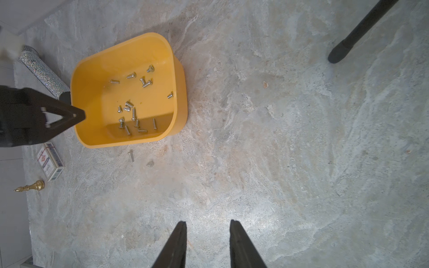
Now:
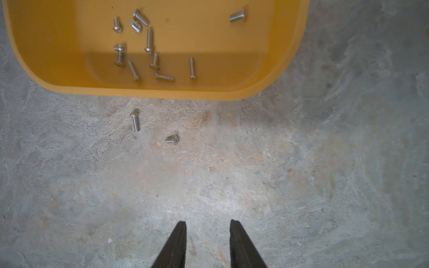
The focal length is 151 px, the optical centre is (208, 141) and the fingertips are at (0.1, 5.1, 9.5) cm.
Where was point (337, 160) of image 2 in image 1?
[240, 162]
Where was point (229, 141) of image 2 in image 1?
[179, 160]
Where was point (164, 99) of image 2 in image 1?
[144, 142]
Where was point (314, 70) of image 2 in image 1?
[214, 113]
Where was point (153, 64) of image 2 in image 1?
[136, 125]
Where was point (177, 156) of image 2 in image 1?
[154, 174]
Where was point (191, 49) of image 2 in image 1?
[153, 115]
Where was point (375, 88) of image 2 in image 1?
[248, 118]
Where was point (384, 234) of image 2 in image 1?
[284, 210]
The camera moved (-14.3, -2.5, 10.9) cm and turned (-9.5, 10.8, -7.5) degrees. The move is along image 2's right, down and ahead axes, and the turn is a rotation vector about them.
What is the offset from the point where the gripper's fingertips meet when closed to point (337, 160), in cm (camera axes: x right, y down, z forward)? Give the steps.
Match in image 1: (240, 162)
Lens distortion: small
Without the rotation = (240, 162) rotated by (9.5, -10.8, 7.5) degrees = (210, 139)
Parallax in x = 210 - 337 = -127 px
Pixels from centre = 210 - 208 = 2 px
Depth = (focal length × move right - pixels from centre × move ahead) / parallax = (151 × (-14.3) - 2 × 10.9) / (-127) = (-2159.3 - 21.8) / (-127) = -2181.1 / (-127) = 17.2 cm
Right of the camera ≈ 14.8 cm
Down from the camera ≈ 1.9 cm
Offset = (right, down, depth) - fingertips = (14.8, 1.9, 17.2) - (0.1, 5.1, 9.5) = (14.7, -3.2, 7.7) cm
Would closing now pinch that exact spot? no
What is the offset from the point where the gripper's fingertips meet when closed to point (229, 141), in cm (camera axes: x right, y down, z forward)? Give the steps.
Match in image 1: (179, 160)
Lens distortion: small
Without the rotation = (179, 160) rotated by (9.5, -10.8, 7.5) degrees = (148, 129)
Parallax in x = 148 - 229 = -81 px
Pixels from centre = 148 - 208 = -60 px
Depth = (focal length × move right - pixels from centre × move ahead) / parallax = (151 × (-14.3) - (-60) × 10.9) / (-81) = (-2159.3 - (-654)) / (-81) = -1505.3 / (-81) = 18.6 cm
Right of the camera = (x - centre x) × depth / focal length = (229 - 208) × 18.6 / 151 = 2.6 cm
Down from the camera = (y - centre y) × depth / focal length = (141 - 141) × 18.6 / 151 = 0.0 cm
Offset = (right, down, depth) - fingertips = (2.6, 0.0, 18.6) - (0.1, 5.1, 9.5) = (2.5, -5.1, 9.1) cm
Would closing now pinch that exact spot? no
